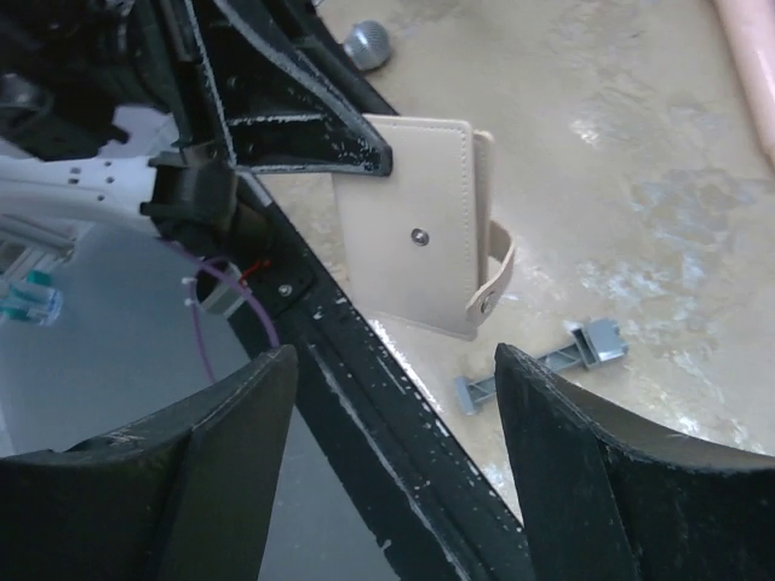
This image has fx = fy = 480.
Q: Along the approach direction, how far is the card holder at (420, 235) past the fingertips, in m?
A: 0.072 m
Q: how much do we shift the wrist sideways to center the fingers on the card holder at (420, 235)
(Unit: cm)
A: 1.2 cm right
